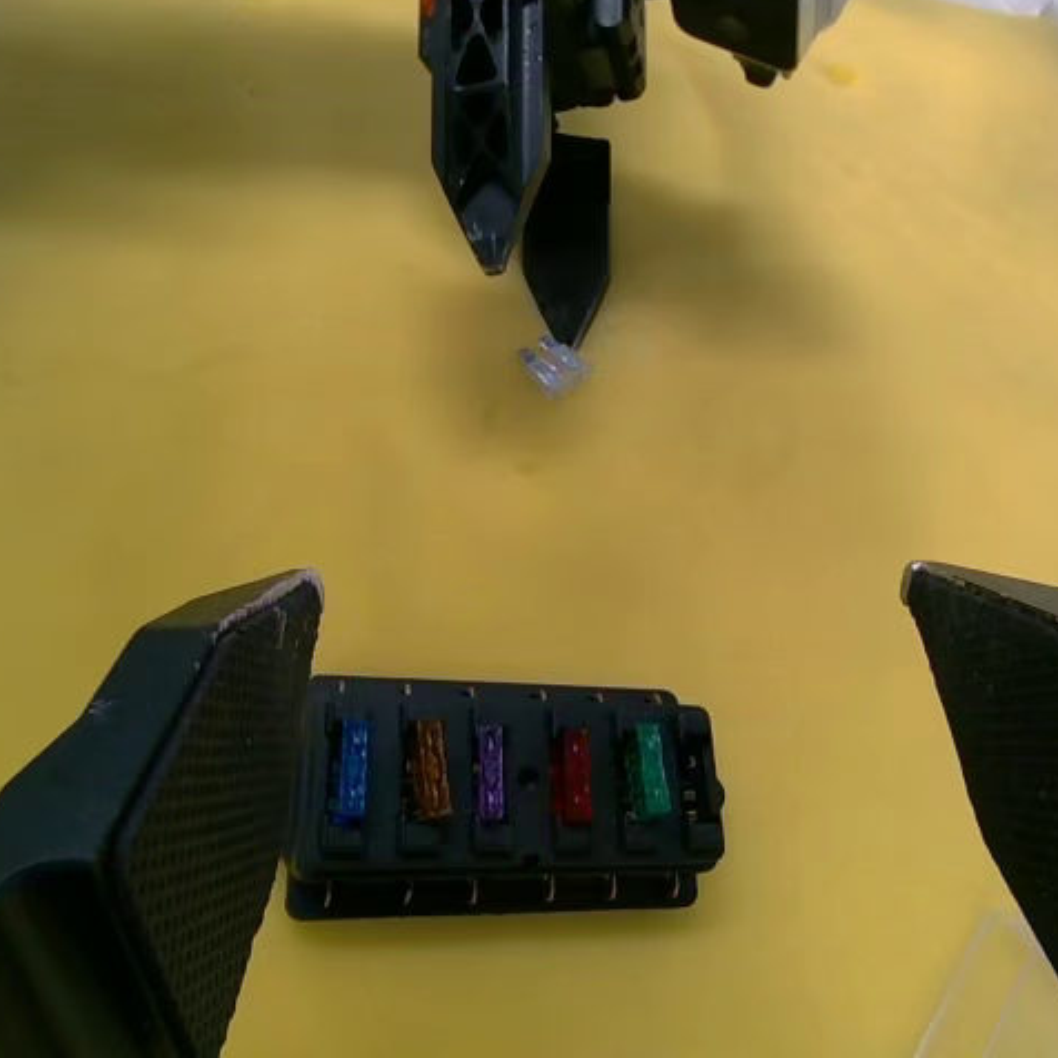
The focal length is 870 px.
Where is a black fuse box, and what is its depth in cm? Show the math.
Position in the image: (461, 796)
Endpoints: (505, 685), (505, 912)
Span in pixels = 912 - 685 = 227 px
True span ≈ 4.8 cm
Depth = focal length · true span / span in pixels = 870 · 4.8 / 227 = 18.4 cm
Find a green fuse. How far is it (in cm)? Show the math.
Position in the image: (643, 747)
Endpoints: (639, 723), (653, 817)
Span in pixels = √((653 - 639)² + (817 - 723)²) = 95 px
True span ≈ 2.0 cm
Depth = focal length · true span / span in pixels = 870 · 2.0 / 95 = 18.3 cm
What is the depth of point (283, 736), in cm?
8.9
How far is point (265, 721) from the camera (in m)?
0.084
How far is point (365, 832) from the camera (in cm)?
17.0
